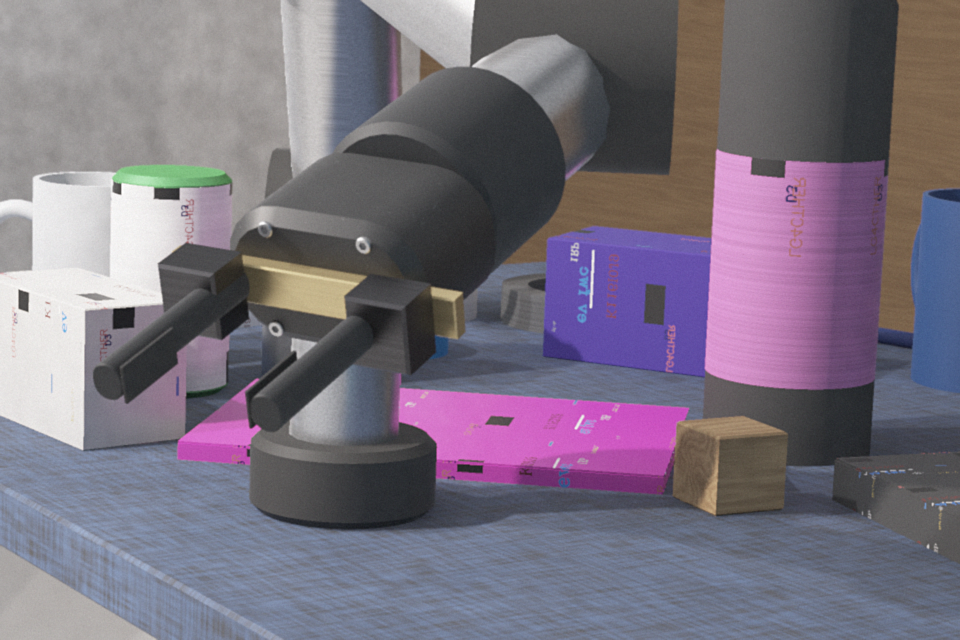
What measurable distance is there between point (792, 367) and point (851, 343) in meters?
0.033

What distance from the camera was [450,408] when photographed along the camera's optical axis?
54.13 inches

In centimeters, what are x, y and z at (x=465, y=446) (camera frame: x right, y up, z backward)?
(-0.7, -6.3, -128.6)

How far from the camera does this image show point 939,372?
59.92 inches

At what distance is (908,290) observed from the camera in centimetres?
471.6

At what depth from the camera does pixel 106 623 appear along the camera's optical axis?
4025 millimetres

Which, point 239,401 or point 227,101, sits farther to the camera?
point 227,101

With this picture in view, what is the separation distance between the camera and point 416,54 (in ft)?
18.708

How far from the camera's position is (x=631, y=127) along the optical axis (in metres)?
0.890

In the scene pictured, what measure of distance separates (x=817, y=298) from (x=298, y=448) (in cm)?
29.6

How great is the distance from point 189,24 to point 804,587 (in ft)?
14.208

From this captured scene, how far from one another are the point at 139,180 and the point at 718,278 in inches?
12.56

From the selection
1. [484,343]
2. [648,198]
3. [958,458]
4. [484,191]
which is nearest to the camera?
[484,191]

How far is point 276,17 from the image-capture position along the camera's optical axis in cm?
543.7

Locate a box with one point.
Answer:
(628,299)

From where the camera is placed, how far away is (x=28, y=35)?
5.052 meters

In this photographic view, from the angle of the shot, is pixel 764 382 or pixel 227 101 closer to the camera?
pixel 764 382

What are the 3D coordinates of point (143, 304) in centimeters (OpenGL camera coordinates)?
(-16.8, 0.8, -129.3)
